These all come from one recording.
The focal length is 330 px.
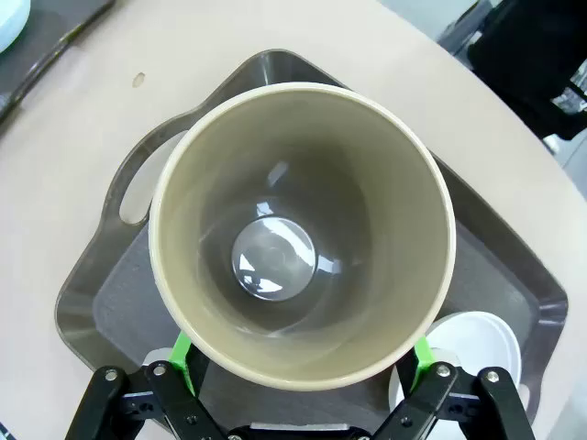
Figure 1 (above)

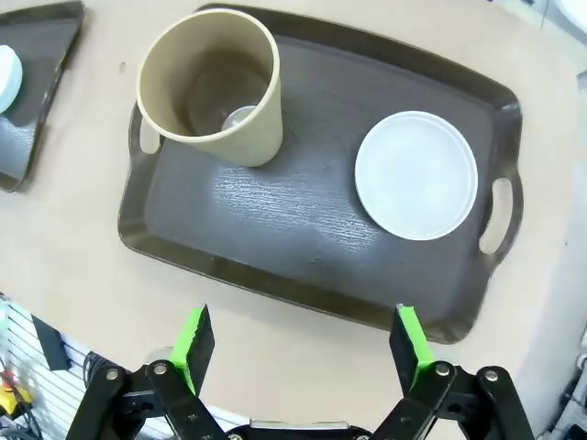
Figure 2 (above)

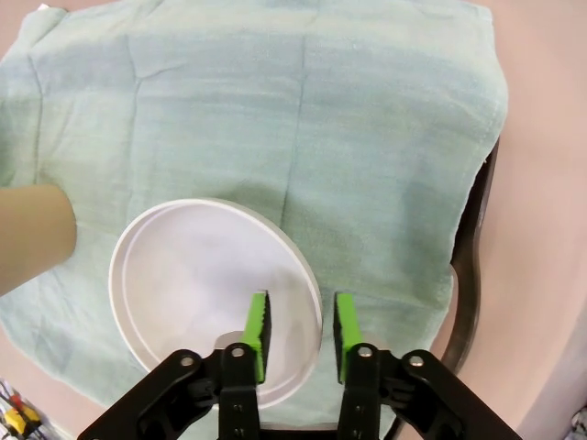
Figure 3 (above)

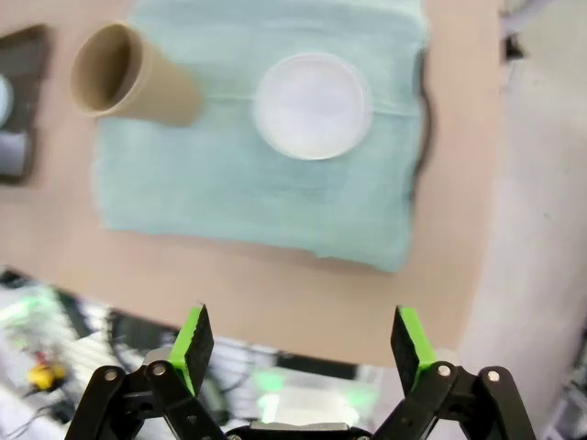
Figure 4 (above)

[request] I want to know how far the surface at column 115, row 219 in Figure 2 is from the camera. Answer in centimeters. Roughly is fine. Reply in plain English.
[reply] About 35 cm.
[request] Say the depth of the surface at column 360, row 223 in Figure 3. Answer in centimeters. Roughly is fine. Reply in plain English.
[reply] Estimated at 17 cm.
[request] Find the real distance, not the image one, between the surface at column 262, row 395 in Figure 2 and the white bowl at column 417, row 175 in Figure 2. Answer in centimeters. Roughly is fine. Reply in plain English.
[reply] roughly 29 cm
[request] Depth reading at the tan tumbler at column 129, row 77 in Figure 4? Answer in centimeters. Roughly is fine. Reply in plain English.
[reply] Estimated at 30 cm.
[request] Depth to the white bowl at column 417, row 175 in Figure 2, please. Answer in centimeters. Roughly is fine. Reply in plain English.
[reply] Close to 32 cm.
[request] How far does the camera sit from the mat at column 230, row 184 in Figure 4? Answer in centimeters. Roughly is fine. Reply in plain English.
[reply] 39 cm from the camera.
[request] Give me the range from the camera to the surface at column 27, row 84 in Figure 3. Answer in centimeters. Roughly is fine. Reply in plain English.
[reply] Looks like 19 cm.
